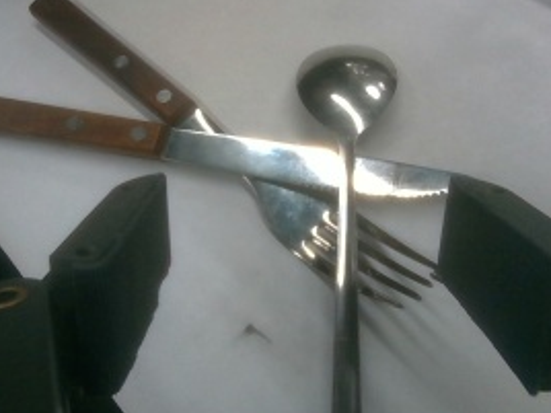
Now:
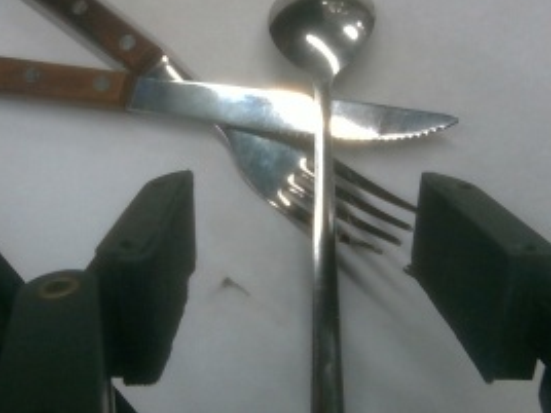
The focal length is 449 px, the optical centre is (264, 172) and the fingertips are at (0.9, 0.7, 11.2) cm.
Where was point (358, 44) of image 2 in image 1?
[381, 104]
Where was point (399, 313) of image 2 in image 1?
[420, 368]
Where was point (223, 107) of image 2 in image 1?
[251, 160]
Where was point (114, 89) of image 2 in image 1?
[150, 139]
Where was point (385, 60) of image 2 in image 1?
[406, 121]
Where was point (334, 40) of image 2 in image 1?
[357, 100]
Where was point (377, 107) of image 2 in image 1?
[398, 165]
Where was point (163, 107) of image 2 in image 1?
[195, 158]
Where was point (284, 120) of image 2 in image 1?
[309, 173]
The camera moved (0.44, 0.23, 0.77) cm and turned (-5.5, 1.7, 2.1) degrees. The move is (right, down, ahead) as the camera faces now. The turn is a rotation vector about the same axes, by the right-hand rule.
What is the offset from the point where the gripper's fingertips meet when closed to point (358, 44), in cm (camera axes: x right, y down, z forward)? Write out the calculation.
In image 1: (381, 104)
Lens distortion: small
Corrected for the turn = (381, 104) rotated by (5.5, -1.7, -2.1) degrees = (366, 56)
Shift in y = 56 - 44 = 12 px
Pixels from centre = 56 - 172 = -116 px
Depth = (focal length × move down - pixels from centre × move ahead) / shift = (449 × 0.23 - (-116) × 0.77) / 12 = (103.27 - (-89.32)) / 12 = 192.59 / 12 = 16.0 cm
Right of the camera = (x - centre x) × depth / focal length = (358 - 264) × 16.0 / 449 = 3.3 cm
Down from the camera = (y - centre y) × depth / focal length = (44 - 172) × 16.0 / 449 = -4.6 cm
From the fingertips = (right, down, depth) - fingertips = (3.3, -4.6, 16.0) - (0.9, 0.7, 11.2) = (2.4, -5.3, 4.8) cm
Between the fingers? no
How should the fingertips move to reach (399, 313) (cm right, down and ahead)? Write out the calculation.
In image 1: (420, 368)
Lens distortion: small
Corrected for the turn = (420, 368) rotated by (5.5, -1.7, -2.1) degrees = (406, 312)
Shift in x = 406 - 399 = 7 px, too small to triangulate
Depth by eye ≈ 13.2 cm
Right of the camera = (x - centre x) × depth / focal length = (399 - 264) × 13.2 / 449 = 4.0 cm
Down from the camera = (y - centre y) × depth / focal length = (313 - 172) × 13.2 / 449 = 4.1 cm
From the fingertips = (right, down, depth) - fingertips = (4.0, 4.1, 13.2) - (0.9, 0.7, 11.2) = (3.1, 3.4, 2.0) cm
Between the fingers? no
